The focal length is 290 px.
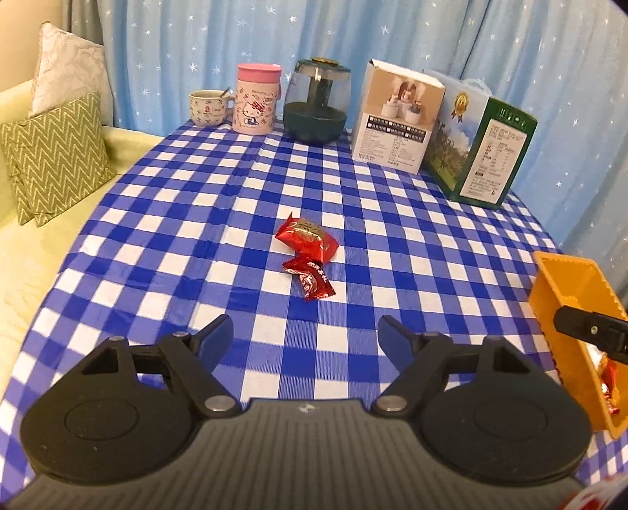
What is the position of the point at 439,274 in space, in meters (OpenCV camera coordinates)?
(0.163, 0.032, 0.329)

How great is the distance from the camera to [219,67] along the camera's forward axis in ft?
2.513

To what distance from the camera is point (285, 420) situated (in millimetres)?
55

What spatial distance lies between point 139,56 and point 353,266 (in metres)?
1.093

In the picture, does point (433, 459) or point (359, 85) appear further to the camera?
point (359, 85)

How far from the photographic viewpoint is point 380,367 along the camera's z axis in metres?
0.234

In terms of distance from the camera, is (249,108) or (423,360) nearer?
(423,360)

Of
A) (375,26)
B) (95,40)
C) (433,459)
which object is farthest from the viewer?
(95,40)

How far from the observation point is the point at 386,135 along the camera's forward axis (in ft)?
1.586

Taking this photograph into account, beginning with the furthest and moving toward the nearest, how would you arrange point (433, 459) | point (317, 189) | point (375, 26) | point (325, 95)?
point (375, 26), point (325, 95), point (317, 189), point (433, 459)

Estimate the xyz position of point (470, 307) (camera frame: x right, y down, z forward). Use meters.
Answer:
(0.192, 0.069, 0.297)

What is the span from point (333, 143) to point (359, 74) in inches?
11.85

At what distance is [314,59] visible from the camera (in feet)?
1.507

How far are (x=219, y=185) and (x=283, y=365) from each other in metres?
0.261

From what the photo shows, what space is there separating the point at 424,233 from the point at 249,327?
268 millimetres

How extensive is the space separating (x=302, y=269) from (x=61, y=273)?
266 millimetres

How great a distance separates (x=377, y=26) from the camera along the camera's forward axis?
1.980 ft

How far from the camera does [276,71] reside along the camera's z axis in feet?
1.576

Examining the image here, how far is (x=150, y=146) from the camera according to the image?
0.879 m

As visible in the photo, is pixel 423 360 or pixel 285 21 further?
pixel 285 21

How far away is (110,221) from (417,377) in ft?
1.190

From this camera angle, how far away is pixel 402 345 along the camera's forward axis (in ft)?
0.343

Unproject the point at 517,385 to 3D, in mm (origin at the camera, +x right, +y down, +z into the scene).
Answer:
(55, 36, 55)
